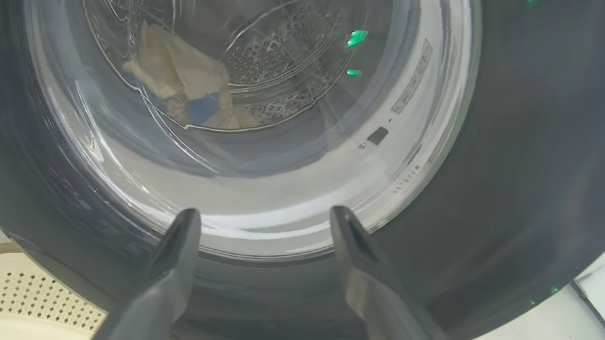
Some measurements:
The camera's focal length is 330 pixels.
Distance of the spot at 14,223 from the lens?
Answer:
223 mm.
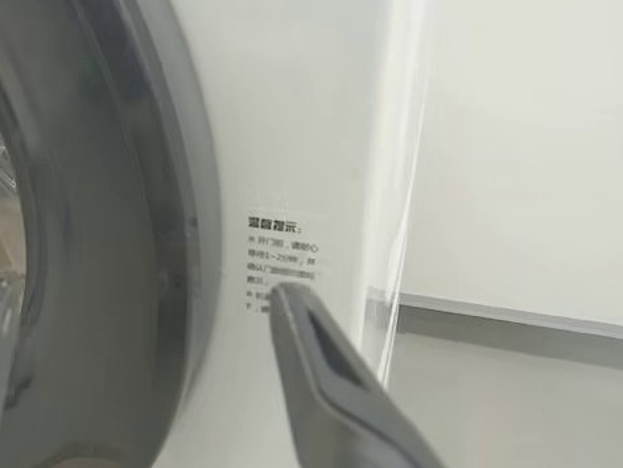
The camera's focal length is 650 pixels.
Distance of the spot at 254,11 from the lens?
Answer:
221 mm.
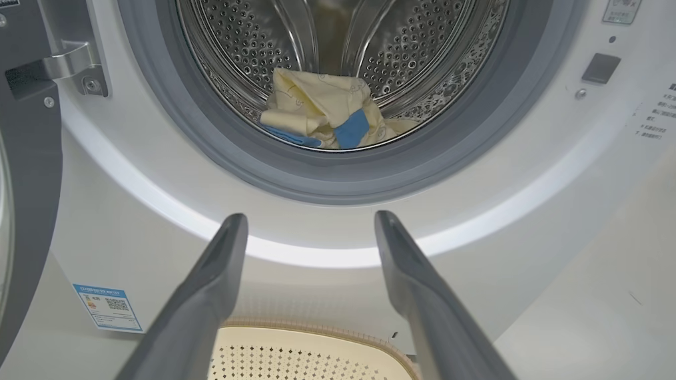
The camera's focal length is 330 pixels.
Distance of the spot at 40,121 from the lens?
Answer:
170 mm.
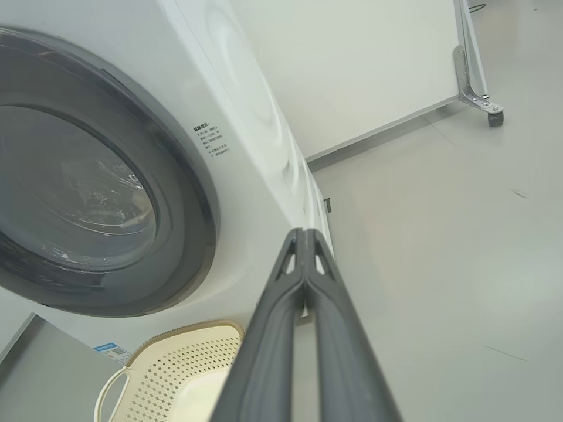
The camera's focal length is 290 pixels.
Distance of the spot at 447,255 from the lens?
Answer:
569 mm.
